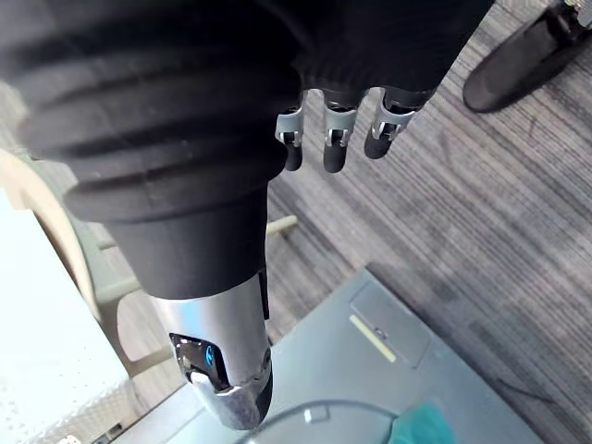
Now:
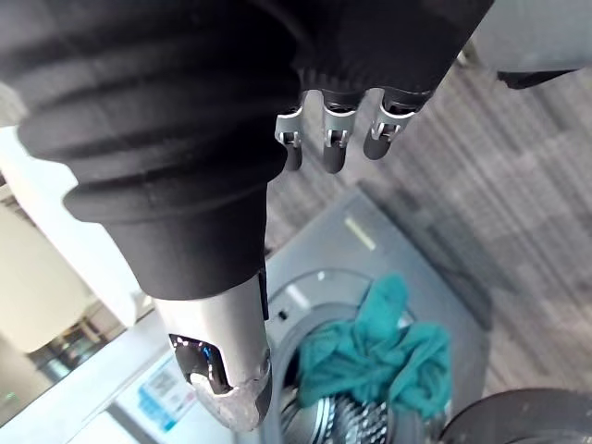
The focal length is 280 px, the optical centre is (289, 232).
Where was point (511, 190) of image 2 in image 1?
[589, 269]
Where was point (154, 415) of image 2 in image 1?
out of view
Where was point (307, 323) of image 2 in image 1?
out of view
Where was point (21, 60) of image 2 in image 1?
on the gripper
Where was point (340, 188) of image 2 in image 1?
[348, 272]
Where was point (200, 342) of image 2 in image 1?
on the gripper
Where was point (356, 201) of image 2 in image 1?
[368, 287]
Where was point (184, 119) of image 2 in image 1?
on the gripper
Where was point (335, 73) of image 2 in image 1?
on the gripper
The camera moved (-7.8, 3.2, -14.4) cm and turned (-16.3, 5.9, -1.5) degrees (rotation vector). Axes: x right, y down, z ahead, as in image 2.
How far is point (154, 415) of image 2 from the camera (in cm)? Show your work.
In image 1: out of view, so can't triangulate
Depth by eye ~ 33.2 cm
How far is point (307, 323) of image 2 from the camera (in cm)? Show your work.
In image 1: out of view, so can't triangulate
Depth by eye ~ 49.5 cm
